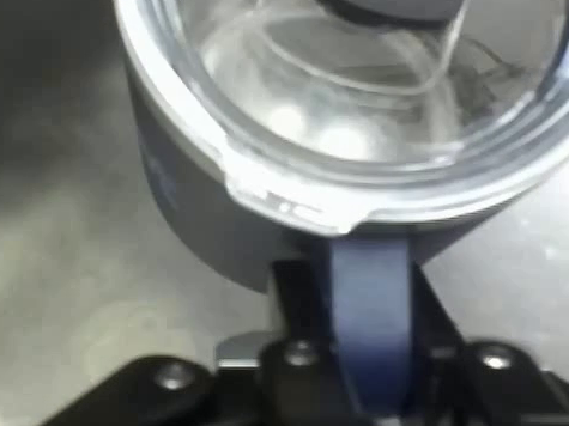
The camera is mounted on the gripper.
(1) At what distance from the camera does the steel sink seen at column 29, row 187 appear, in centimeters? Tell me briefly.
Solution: Maybe 33.1cm.
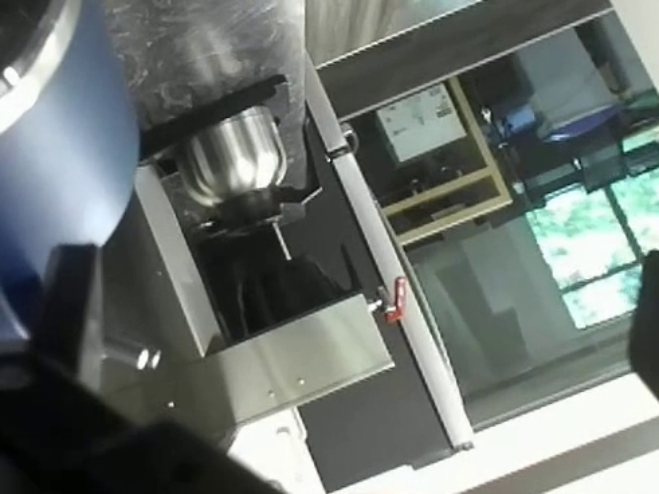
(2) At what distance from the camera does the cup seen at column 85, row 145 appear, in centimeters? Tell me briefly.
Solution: Maybe 21.0cm.
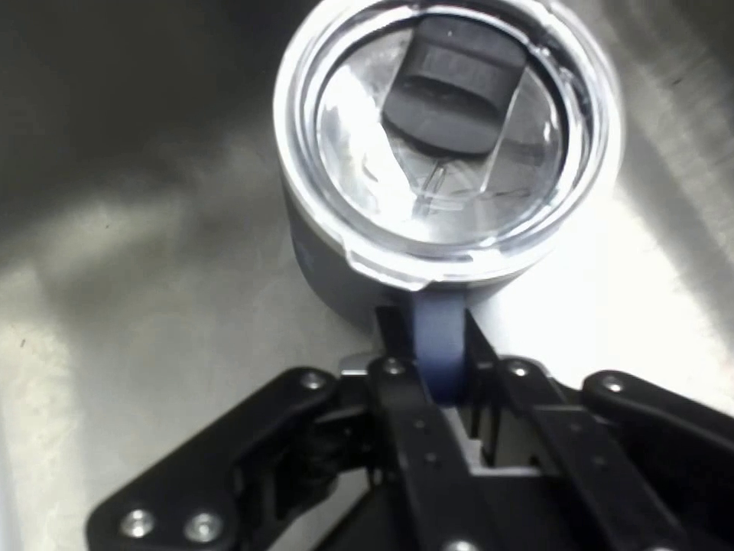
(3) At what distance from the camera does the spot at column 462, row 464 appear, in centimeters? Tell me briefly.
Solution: Maybe 9.1cm.
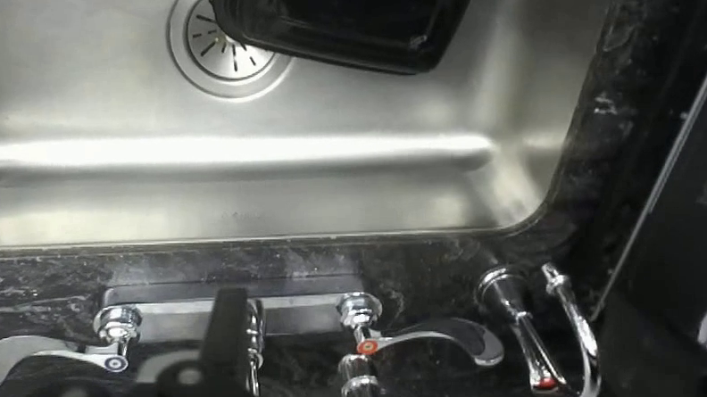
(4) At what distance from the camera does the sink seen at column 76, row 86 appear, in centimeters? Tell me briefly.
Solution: Maybe 58.2cm.
